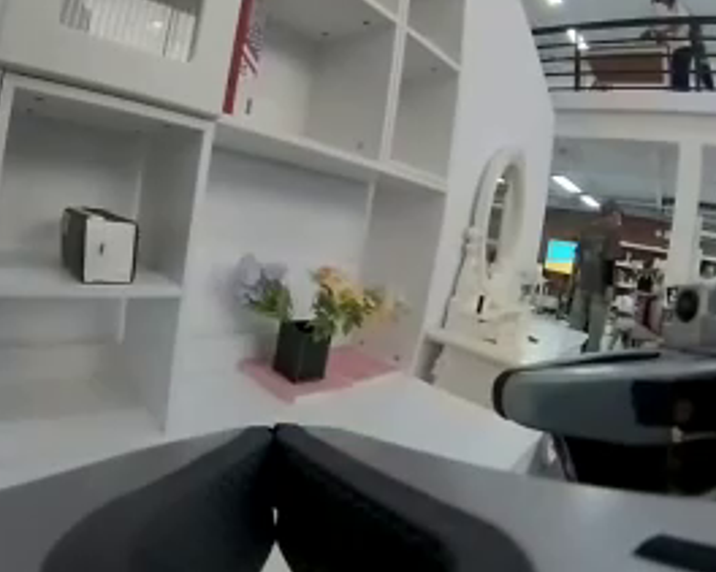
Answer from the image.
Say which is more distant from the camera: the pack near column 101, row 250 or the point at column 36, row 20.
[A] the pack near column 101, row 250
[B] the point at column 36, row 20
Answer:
[A]
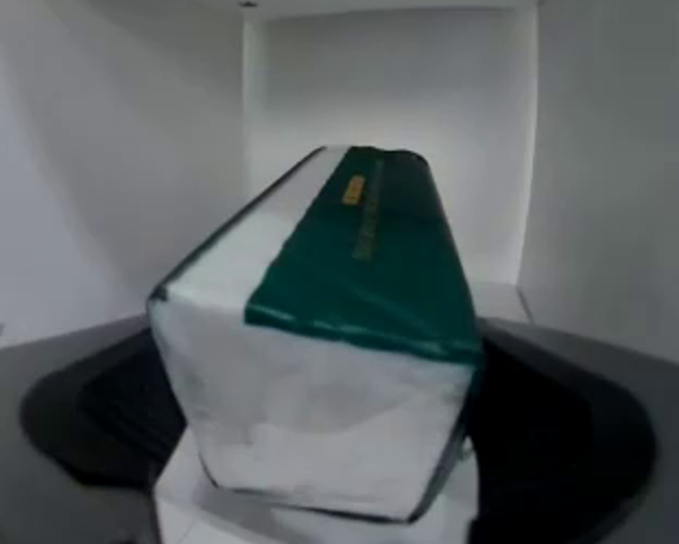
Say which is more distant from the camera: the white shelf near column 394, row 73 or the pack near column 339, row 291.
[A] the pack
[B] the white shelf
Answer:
[B]
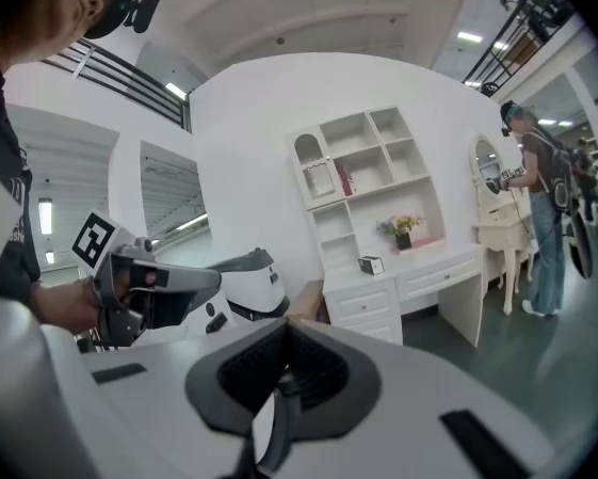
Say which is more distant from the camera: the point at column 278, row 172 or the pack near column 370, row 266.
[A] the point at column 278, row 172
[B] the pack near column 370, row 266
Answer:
[A]
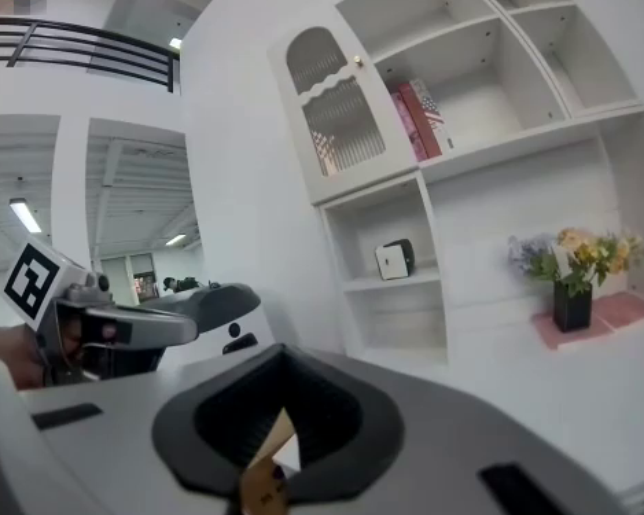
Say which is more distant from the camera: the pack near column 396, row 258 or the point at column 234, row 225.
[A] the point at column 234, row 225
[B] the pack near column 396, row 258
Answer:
[A]
